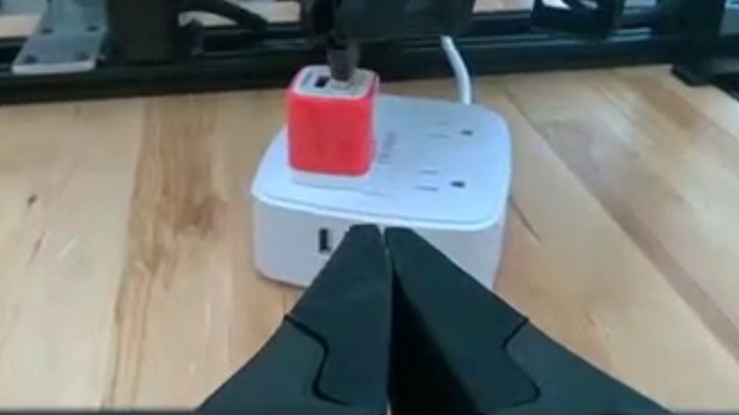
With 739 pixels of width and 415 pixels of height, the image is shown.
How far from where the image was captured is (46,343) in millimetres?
266

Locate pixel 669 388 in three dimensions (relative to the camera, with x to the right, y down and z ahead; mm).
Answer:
(101, 61, 262)

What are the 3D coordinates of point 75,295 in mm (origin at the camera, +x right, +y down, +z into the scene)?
(-118, 35, 290)

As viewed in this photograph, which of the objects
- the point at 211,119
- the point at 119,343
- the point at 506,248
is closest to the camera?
the point at 119,343

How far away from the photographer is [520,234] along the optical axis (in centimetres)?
33.5

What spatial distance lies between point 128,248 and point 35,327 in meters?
0.056

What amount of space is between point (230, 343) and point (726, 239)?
0.221 meters

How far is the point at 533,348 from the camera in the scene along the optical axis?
7.1cm

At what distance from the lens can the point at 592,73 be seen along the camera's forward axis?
19.29 inches

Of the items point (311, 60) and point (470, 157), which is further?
point (311, 60)

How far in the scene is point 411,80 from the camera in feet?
1.550

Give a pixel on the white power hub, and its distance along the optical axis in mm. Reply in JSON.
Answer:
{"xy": [386, 187], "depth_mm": 277}

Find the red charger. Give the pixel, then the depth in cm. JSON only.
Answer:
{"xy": [332, 130], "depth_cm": 27.1}

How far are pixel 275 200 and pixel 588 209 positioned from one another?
0.157m

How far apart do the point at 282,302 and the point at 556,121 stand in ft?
0.714

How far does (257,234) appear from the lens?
0.290m

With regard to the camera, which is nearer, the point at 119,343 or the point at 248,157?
the point at 119,343

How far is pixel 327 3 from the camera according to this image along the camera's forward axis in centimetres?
25.2

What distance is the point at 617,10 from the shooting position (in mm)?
289
